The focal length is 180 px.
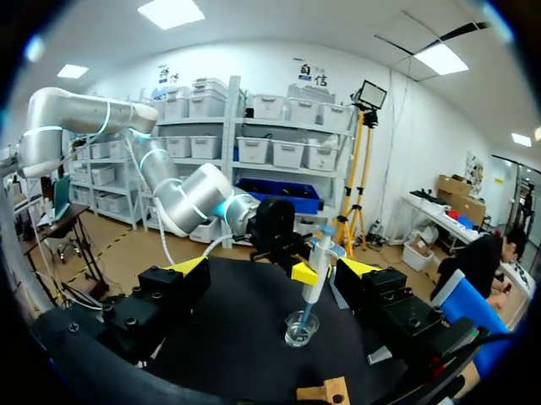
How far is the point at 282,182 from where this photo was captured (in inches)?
86.10

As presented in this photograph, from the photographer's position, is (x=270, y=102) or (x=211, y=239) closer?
(x=270, y=102)

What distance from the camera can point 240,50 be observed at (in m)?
1.709

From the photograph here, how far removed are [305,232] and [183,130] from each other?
195.4 cm

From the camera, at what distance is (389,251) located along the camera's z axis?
205.4 cm

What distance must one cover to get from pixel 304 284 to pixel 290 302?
0.765 feet

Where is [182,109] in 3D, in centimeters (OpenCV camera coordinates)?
(-93.9, -90.1, 148.5)

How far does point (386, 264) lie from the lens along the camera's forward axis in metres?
1.757

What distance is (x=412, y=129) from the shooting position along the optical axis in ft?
6.373

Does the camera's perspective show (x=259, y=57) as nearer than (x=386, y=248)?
Yes

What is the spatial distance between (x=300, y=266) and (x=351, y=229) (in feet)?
6.084

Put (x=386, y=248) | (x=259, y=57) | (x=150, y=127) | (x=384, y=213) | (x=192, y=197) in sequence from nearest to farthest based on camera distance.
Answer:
1. (x=192, y=197)
2. (x=150, y=127)
3. (x=259, y=57)
4. (x=386, y=248)
5. (x=384, y=213)

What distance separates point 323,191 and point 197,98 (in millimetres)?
1826

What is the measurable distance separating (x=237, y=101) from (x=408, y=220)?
2.932 metres

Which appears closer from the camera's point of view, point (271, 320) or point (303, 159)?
point (271, 320)

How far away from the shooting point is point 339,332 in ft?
1.089

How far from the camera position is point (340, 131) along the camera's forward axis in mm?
1505

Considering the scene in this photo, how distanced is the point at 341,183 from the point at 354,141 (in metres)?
0.725

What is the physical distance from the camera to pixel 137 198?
6.287 feet

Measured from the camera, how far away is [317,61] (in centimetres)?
174.4

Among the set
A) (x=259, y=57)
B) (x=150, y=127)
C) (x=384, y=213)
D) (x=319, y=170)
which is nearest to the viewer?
(x=150, y=127)

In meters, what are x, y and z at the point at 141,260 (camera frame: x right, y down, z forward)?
(-1.381, 0.657, 1.391)

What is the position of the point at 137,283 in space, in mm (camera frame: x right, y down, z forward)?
(-1227, 771, 1104)
